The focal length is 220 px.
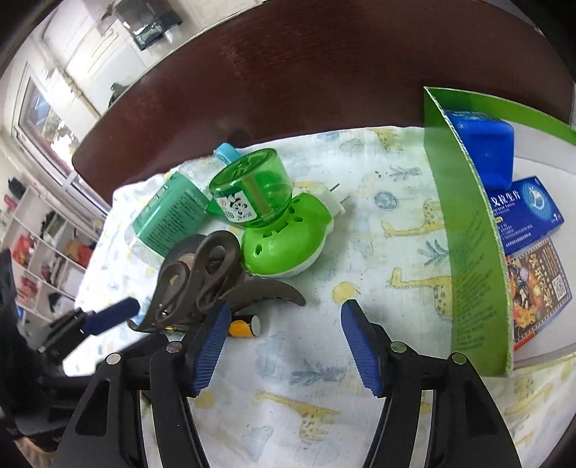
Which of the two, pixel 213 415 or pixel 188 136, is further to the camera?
pixel 188 136

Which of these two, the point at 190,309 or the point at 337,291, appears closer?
the point at 190,309

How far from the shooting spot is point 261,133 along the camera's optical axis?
217 millimetres

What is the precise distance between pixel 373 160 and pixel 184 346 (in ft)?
0.682

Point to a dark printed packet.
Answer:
(540, 284)

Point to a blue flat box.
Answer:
[529, 212]

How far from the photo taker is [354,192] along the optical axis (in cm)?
18.0

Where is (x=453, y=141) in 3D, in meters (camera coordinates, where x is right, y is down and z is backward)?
(0.100, -0.063, -0.094)

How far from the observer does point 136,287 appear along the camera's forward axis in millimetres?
221

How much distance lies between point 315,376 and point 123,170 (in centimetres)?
40.3

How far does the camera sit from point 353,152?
0.196 metres

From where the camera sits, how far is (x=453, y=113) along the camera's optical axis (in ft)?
0.419

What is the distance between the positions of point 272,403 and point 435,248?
15.3cm

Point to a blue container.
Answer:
[482,151]

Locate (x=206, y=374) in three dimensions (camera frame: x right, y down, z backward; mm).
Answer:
(-32, 51, -74)

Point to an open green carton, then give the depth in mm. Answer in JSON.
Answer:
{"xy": [468, 234], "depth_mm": 91}

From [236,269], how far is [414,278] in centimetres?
11.7

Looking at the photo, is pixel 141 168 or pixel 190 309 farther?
pixel 141 168

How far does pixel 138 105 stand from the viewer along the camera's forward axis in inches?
7.31

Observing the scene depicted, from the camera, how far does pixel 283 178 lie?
0.115 meters

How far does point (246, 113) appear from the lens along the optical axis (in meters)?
0.197
